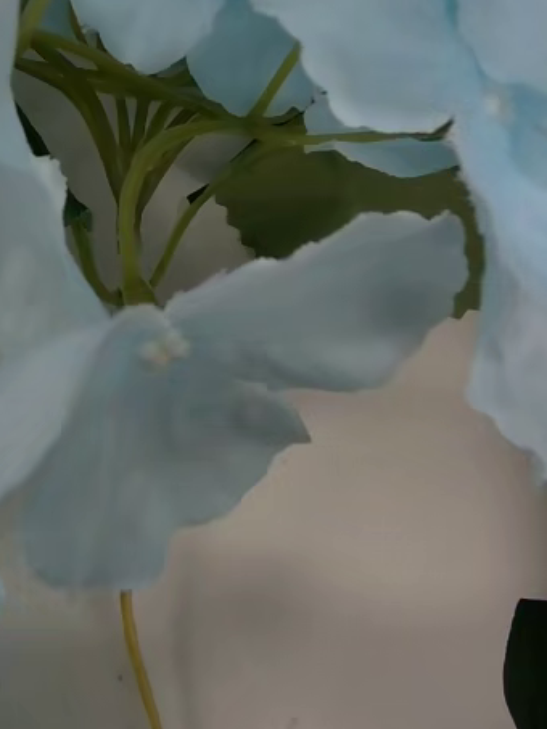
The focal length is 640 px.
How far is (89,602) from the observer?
0.172 meters

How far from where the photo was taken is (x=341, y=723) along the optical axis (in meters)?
0.186

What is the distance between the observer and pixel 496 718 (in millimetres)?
189

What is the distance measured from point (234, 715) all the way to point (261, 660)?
1.9cm

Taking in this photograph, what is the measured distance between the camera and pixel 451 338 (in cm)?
16.0

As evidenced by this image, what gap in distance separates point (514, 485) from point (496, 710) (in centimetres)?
6.7

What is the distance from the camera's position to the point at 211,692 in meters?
0.181

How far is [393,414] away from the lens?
0.164m

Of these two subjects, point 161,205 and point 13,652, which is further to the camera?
point 13,652

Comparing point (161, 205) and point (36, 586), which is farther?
point (36, 586)

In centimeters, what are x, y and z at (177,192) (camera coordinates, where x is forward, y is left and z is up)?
(14.7, 2.3, 4.1)

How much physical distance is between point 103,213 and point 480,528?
0.126 meters

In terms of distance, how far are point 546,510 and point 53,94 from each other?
0.532 feet

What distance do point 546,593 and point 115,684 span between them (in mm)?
120

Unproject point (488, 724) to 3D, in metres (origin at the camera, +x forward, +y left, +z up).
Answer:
(0.189, -0.060, -0.100)

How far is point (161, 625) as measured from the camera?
6.90 inches

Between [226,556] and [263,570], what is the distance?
0.011 m

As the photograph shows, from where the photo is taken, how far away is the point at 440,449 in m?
0.167

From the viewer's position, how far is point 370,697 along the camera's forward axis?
0.185 metres

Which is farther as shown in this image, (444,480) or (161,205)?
(444,480)

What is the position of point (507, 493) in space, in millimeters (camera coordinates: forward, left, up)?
(171, -61, -33)
